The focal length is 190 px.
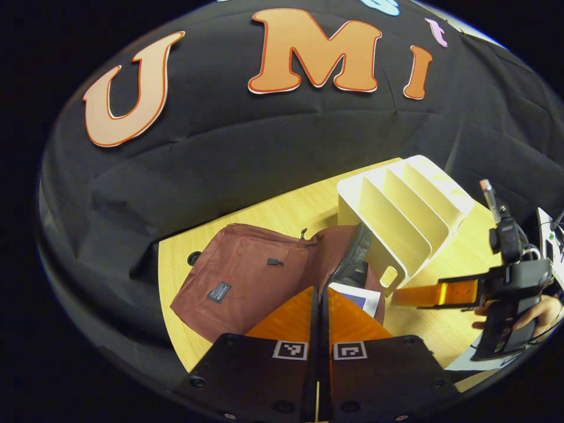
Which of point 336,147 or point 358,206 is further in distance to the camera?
point 336,147

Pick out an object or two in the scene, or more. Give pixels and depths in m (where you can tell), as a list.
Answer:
- wooden worktop (446, 258): 0.354 m
- maroon schoolbag (251, 277): 0.383 m
- cream bookshelf (410, 217)

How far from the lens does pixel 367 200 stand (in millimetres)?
429

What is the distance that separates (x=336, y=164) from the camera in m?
0.648

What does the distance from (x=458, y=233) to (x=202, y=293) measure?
0.738 m

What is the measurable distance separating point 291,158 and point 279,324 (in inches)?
20.61

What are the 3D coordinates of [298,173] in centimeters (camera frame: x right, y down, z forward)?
(5.3, -14.3, 60.6)

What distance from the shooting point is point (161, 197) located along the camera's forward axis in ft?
1.488

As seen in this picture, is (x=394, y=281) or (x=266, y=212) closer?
(x=394, y=281)

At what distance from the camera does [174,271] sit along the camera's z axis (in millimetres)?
472

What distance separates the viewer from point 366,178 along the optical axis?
402mm

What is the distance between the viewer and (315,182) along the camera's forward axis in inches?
26.91

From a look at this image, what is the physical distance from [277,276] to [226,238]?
0.534ft

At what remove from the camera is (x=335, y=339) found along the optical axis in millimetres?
70

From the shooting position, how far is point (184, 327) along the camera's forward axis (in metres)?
0.336

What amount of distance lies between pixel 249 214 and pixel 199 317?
39.8 centimetres

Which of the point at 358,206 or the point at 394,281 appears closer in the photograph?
the point at 394,281

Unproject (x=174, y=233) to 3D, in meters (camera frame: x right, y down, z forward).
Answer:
(-0.373, 0.082, 0.569)
